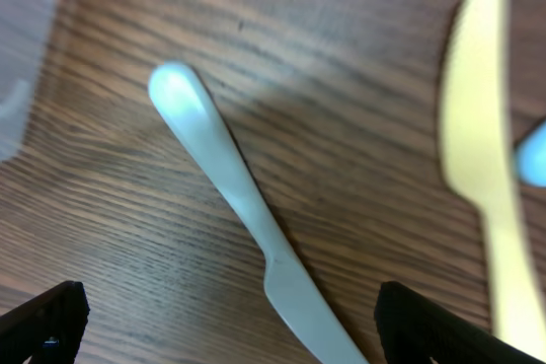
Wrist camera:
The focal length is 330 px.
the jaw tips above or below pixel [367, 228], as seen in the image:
below
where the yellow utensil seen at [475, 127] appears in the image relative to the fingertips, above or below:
above
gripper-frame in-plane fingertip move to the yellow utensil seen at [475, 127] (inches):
3.8 right and 1.5 up
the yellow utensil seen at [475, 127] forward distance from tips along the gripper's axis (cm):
5.1
